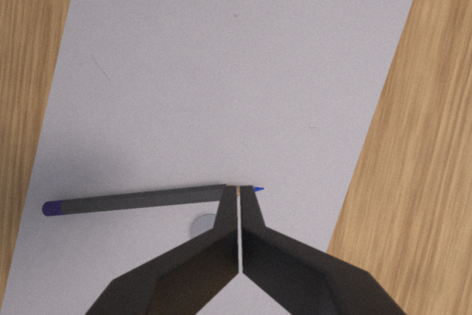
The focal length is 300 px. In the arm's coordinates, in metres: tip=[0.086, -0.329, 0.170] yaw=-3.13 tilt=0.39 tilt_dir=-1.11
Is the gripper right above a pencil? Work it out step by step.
Pencil: at (137, 200)
Going straight down, the gripper lands at: (262, 176)
Offset right in the image ≈ -0.077 m
Offset up in the image ≈ -0.013 m
Image right, in the arm's axes = (cos(yaw), sin(yaw)) = (cos(-3.13), sin(-3.13)) = (-1.000, -0.012)
Image up, in the arm's axes = (-sin(yaw), cos(yaw)) = (0.012, -1.000)
Move = offset right · image right + offset up · image up = -0.077 · (-1.000, -0.012) + (-0.013) · (0.012, -1.000) = (0.077, 0.014) m
Goal = tip + move = (0.086, -0.329) + (0.077, 0.014) = (0.163, -0.315) m
Length of the move = √(0.077² + 0.014²) = 0.078 m
Lined up (within 0.02 m)? 0.078 ≥ 0.02, so no
